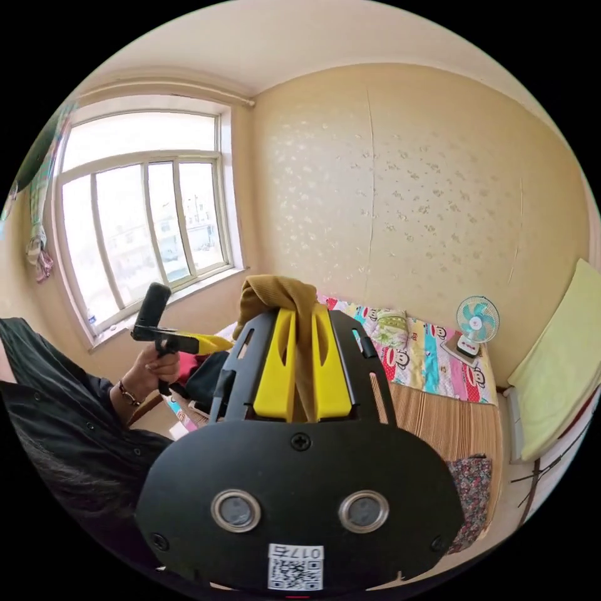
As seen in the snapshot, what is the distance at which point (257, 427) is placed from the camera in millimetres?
48

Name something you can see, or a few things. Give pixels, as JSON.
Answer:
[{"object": "garment", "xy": [278, 298]}, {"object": "window", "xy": [137, 213]}]

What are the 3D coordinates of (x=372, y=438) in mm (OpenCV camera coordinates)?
(23, 42, 44)

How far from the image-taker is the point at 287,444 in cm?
4.4

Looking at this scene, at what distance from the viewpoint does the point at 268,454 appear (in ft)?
0.135

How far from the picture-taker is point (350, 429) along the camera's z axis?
47mm

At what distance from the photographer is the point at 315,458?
0.132 ft

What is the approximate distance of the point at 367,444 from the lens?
0.043m

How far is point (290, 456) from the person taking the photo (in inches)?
1.60

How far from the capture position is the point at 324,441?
0.045 meters
